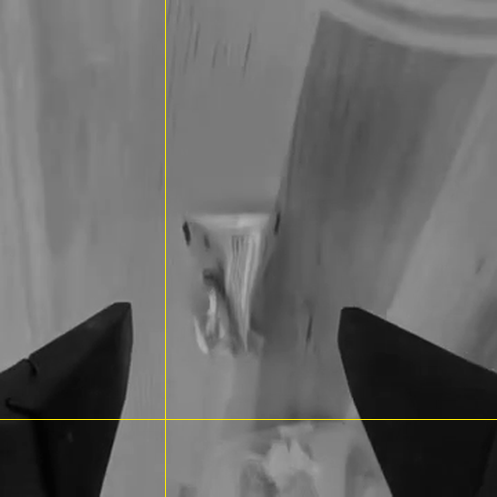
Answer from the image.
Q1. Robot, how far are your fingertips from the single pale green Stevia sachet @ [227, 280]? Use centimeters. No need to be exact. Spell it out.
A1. Four centimetres.

